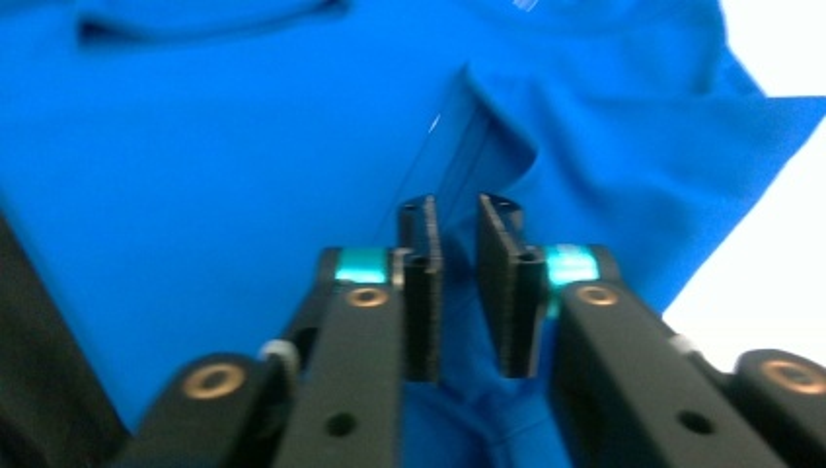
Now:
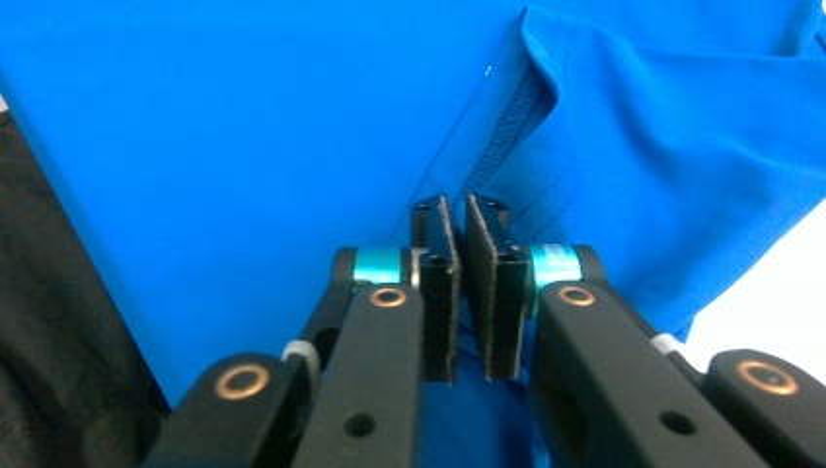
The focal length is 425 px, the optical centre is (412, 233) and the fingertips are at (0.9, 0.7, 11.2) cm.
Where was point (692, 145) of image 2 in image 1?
[622, 179]
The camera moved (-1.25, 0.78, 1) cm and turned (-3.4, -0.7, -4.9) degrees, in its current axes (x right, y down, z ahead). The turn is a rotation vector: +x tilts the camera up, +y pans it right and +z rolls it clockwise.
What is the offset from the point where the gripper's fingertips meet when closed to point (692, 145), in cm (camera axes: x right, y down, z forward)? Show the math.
Match in image 1: (622, 179)
Lens distortion: small
Corrected for the turn = (622, 179) rotated by (3.4, 0.7, 4.9) degrees = (635, 171)
Parallax in x = 635 - 692 = -57 px
Pixels from centre = 635 - 412 = 223 px
Depth = (focal length * move right - pixels from centre * move ahead) / parallax = (425 * (-1.25) - 223 * 1) / (-57) = (-531.25 - 223) / (-57) = -754.25 / (-57) = 13.2 cm
Right of the camera = (x - centre x) * depth / focal length = (692 - 412) * 13.2 / 425 = 8.7 cm
Down from the camera = (y - centre y) * depth / focal length = (145 - 233) * 13.2 / 425 = -2.7 cm
Offset = (right, down, depth) - fingertips = (8.7, -2.7, 13.2) - (0.9, 0.7, 11.2) = (7.8, -3.4, 2.0) cm
Is that point where the fingertips would close? no
